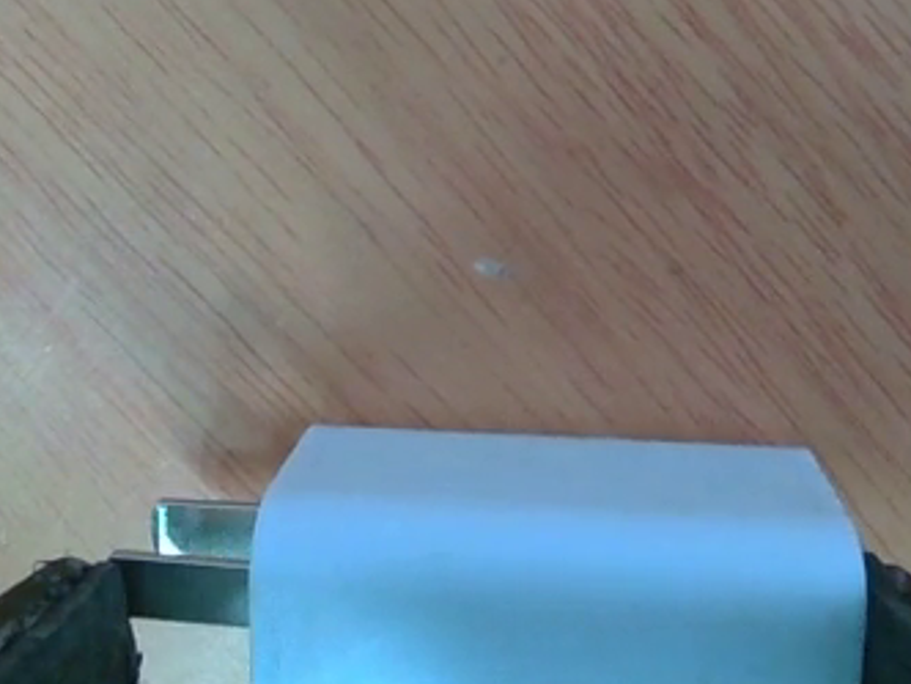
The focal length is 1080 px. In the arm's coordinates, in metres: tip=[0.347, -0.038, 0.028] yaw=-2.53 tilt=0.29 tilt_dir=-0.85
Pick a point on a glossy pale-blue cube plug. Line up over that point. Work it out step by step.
Glossy pale-blue cube plug: pixel (558, 666)
Spot straight below the gripper: (473, 625)
Gap right in the image ≈ 0.007 m
Gap up in the image ≈ 0.003 m
Image right, in the arm's axes = (cos(yaw), sin(yaw)) = (cos(-2.53), sin(-2.53)) = (-0.819, -0.574)
Image up, in the arm's axes = (-sin(yaw), cos(yaw)) = (0.574, -0.819)
Move = gap right × image right + gap up × image up = 0.007 × (-0.819, -0.574) + 0.003 × (0.574, -0.819) = (-0.004, -0.006) m
Goal = tip + move = (0.347, -0.038) + (-0.004, -0.006) = (0.343, -0.044) m
Length of the move = √((-0.004)² + (-0.006)²) = 0.007 m
Already lined up (within 0.02 m)? 0.007 < 0.02, so yes
